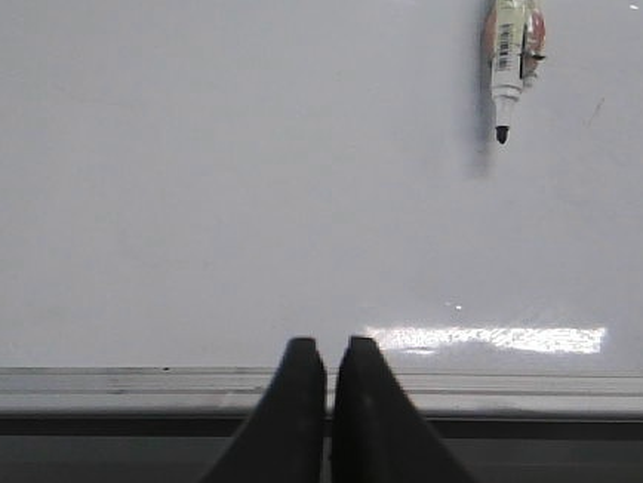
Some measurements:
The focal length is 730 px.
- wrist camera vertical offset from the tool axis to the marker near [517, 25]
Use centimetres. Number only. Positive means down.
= -2.0
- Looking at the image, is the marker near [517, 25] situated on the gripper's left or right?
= right
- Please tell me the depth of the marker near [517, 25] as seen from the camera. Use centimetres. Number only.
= 34.6
